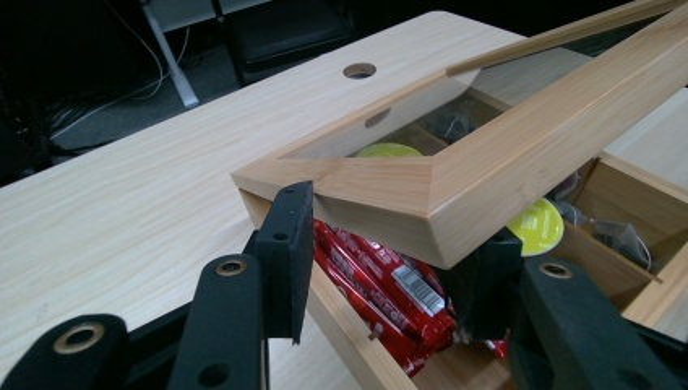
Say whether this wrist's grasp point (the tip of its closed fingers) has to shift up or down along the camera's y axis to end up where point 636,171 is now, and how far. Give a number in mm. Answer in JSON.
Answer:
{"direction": "up", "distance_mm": 24}

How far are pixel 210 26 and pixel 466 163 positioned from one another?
7.920ft

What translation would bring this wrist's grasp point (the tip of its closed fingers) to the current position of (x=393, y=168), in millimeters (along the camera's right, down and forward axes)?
(5, -15, -13)

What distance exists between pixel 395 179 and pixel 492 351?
19.6 centimetres

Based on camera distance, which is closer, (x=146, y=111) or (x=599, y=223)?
(x=599, y=223)

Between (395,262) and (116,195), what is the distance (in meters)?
0.331

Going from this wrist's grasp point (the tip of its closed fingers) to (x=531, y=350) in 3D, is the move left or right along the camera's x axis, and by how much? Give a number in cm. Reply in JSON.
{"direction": "right", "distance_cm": 2.7}

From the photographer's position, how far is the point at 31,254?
33.8cm

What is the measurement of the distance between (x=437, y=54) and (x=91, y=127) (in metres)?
1.768

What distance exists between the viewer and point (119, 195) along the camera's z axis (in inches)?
15.12

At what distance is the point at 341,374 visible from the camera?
23.9 cm

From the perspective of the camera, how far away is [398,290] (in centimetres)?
20.5

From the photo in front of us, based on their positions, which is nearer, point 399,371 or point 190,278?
point 399,371

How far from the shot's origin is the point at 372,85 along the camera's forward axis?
1.611ft

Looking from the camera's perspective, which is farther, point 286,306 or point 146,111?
point 146,111

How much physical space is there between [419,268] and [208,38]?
2332 mm

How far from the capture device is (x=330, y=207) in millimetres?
117

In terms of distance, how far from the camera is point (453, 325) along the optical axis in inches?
7.75

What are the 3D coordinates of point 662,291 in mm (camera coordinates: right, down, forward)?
(166, 50, 182)

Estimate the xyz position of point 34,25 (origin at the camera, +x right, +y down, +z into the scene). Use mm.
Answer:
(-1220, -670, 1384)

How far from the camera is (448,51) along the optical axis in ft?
1.764

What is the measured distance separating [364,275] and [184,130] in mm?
357

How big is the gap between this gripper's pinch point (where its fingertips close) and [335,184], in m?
0.018

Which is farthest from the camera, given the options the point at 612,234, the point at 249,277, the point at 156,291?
the point at 156,291

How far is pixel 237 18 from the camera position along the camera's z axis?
1299mm

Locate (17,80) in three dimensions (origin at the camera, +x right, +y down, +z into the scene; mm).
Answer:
(-1492, -523, 1598)

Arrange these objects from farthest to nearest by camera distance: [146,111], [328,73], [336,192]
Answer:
[146,111], [328,73], [336,192]
